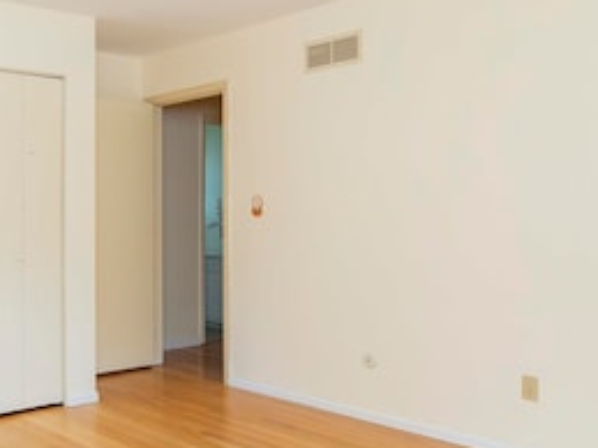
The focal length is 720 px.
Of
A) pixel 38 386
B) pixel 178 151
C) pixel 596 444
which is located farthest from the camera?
pixel 178 151

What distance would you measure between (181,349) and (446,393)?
2.99 metres

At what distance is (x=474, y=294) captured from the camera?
406 centimetres

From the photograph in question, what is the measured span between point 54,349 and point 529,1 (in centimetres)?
339

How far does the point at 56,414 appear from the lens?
170 inches

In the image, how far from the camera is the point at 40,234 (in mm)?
4408

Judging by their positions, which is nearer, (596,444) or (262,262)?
(596,444)

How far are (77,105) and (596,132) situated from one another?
2.99 m

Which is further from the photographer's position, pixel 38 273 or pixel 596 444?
pixel 38 273

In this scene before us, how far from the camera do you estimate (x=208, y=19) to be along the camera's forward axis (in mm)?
4815

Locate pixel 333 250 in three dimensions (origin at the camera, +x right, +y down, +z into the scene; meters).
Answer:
(0.19, 0.17, 4.64)

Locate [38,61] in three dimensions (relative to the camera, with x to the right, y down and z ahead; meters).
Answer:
(-1.66, -1.04, 4.36)

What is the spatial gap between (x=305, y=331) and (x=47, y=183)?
1.94 meters

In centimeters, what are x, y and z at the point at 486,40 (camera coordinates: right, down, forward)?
(94, -96, 400)

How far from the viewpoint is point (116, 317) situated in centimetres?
544

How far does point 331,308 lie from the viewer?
4.64m

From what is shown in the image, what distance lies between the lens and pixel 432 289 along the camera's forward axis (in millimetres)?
4209

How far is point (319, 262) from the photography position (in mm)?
4707

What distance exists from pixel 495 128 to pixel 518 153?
0.19 meters

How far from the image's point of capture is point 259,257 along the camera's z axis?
505 centimetres

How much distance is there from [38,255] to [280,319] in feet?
5.51

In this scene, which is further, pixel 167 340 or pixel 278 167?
pixel 167 340

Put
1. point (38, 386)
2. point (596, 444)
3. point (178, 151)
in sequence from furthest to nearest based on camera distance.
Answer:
point (178, 151) → point (38, 386) → point (596, 444)
